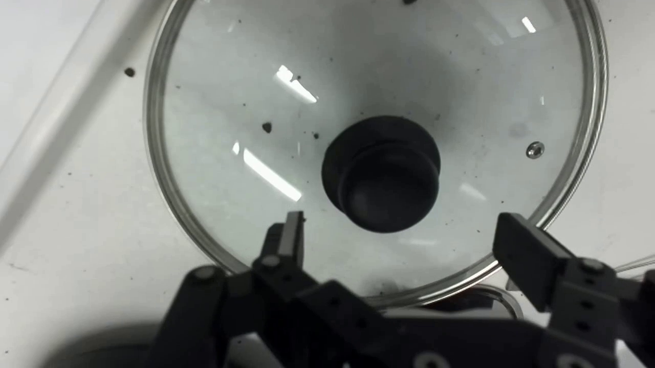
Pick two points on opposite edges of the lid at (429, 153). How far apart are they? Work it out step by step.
Real size ≈ 25.6 cm
Endpoints: (149, 153), (591, 153)
Size in pixels = 591 - 149 = 442 px
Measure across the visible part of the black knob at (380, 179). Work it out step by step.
Real size ≈ 6.0 cm
Endpoints: (376, 231), (385, 116)
Size in pixels = sqrt((385 - 376)^2 + (231 - 116)^2) = 115 px
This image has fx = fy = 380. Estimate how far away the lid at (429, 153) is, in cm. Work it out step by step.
Depth = focal length * real size / size in pixels = 380 * 25.6 / 442 = 22.0 cm
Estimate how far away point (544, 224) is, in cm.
23.9
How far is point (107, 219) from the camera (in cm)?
23.8
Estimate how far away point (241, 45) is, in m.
0.192
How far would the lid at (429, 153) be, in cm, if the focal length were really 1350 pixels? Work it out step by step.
Depth = focal length * real size / size in pixels = 1350 * 25.6 / 442 = 78.2 cm
